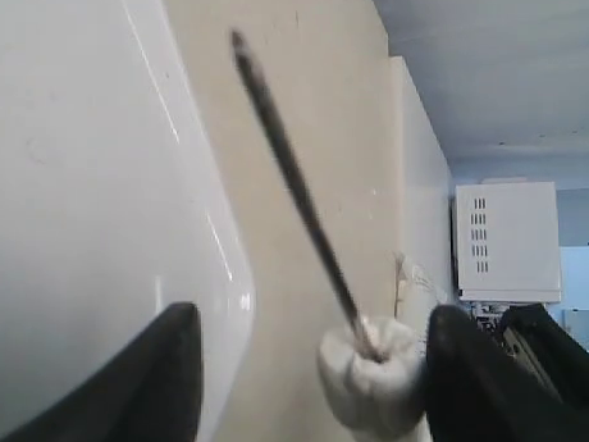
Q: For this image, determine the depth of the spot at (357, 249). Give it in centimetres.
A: 63 centimetres
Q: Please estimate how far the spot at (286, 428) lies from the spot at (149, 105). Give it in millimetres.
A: 241 millimetres
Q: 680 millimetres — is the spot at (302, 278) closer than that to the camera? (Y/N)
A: Y
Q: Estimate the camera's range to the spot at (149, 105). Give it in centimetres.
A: 26 centimetres
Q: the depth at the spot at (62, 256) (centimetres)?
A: 21 centimetres
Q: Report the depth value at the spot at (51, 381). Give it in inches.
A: 8 inches
